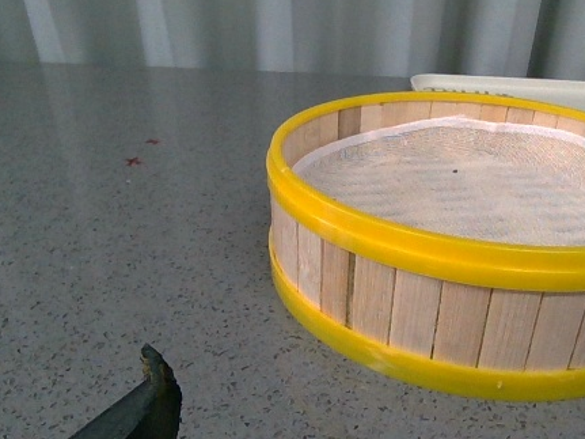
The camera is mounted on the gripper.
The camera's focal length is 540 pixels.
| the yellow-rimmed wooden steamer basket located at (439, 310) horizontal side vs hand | right |
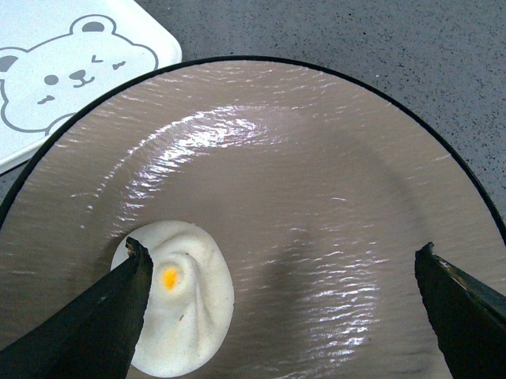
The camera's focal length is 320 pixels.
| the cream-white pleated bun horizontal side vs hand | left |
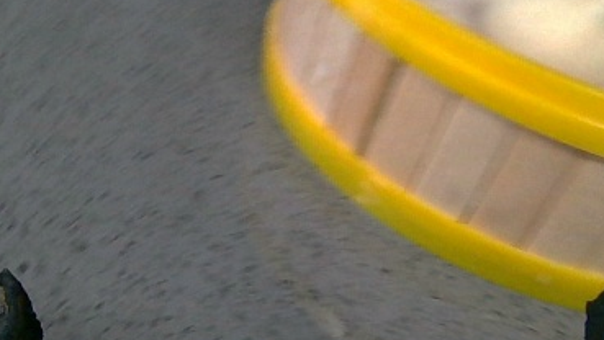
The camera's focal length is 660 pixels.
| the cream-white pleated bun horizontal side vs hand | right |
